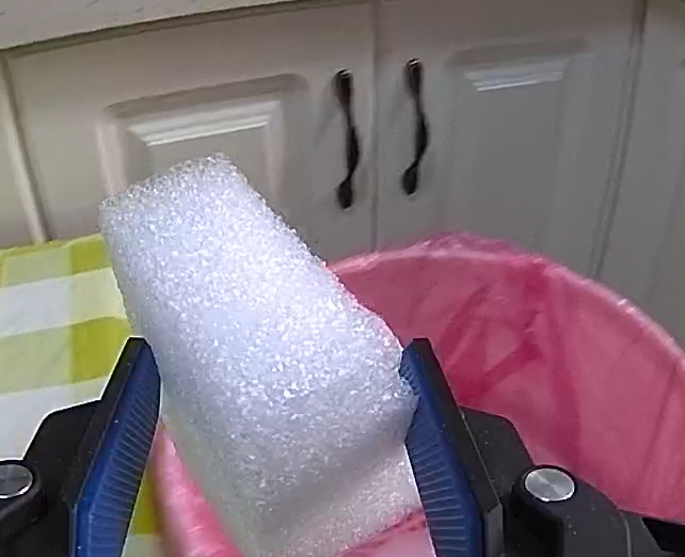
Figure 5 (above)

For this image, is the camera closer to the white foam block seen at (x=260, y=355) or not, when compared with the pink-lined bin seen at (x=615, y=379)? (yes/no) yes
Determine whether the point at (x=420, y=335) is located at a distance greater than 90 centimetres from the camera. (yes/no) no
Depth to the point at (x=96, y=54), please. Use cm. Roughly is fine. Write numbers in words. forty-four centimetres
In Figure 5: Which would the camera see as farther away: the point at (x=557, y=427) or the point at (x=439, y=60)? the point at (x=439, y=60)
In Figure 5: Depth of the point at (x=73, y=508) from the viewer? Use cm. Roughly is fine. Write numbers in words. seven centimetres
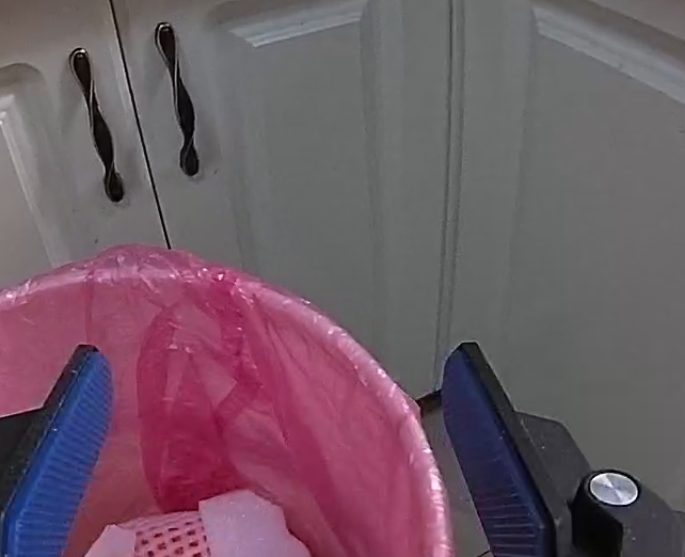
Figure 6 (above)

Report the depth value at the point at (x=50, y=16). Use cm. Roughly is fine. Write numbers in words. thirty-nine centimetres
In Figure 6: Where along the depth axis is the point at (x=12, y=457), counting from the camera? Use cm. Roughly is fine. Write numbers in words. eight centimetres
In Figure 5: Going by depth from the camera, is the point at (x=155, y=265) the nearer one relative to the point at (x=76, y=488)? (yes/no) no
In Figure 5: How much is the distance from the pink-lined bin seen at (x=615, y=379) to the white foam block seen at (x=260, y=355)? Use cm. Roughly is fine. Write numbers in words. twenty-six centimetres
